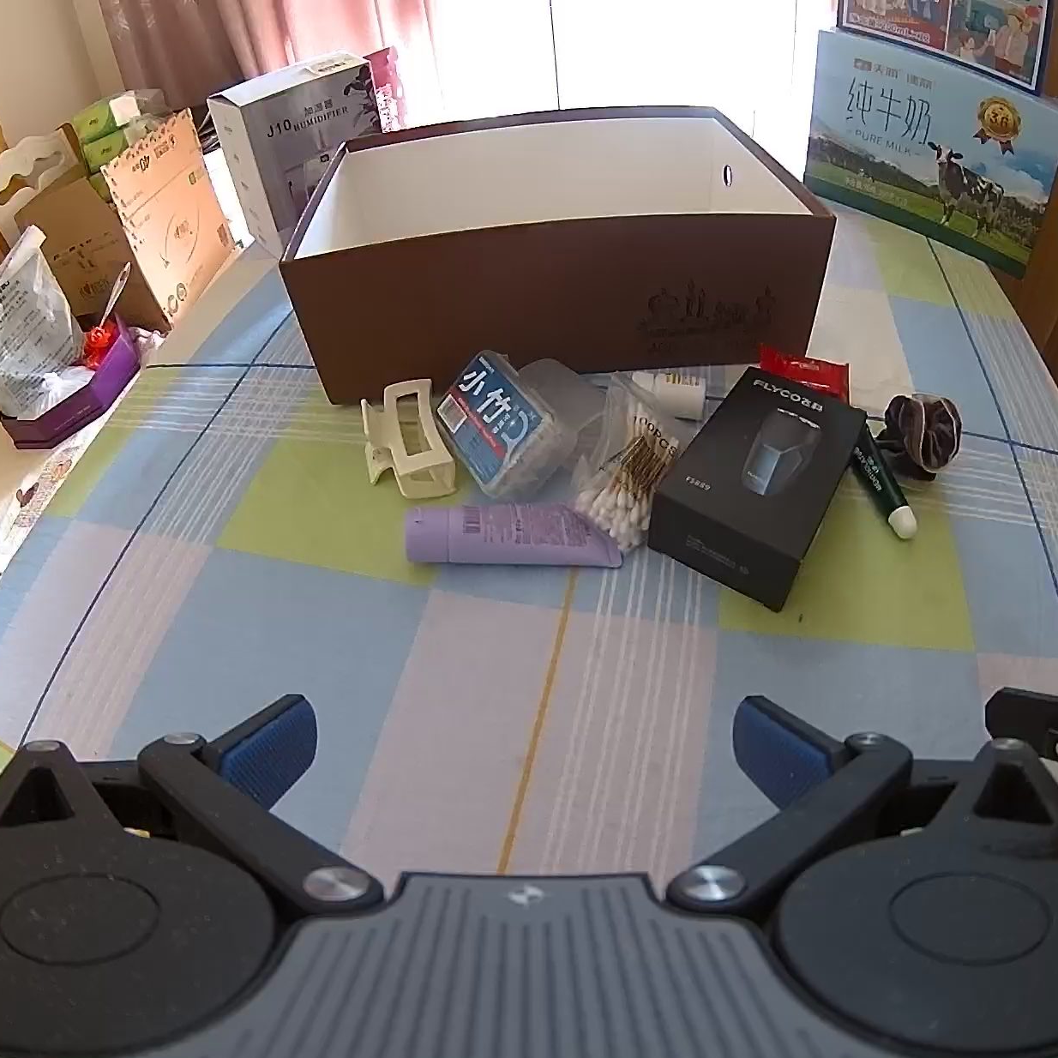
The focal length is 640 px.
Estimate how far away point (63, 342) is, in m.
0.943
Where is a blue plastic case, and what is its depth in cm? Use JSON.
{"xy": [508, 425], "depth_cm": 34.1}
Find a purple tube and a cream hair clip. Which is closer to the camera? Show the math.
Purple tube: at (508, 534), depth ≈ 32.4 cm
Cream hair clip: at (410, 451), depth ≈ 36.5 cm
Depths: 32.4 < 36.5
Closer to the camera: purple tube
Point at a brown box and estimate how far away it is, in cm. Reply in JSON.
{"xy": [564, 284], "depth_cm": 36.1}
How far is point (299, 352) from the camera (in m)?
0.476
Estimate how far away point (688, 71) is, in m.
1.340
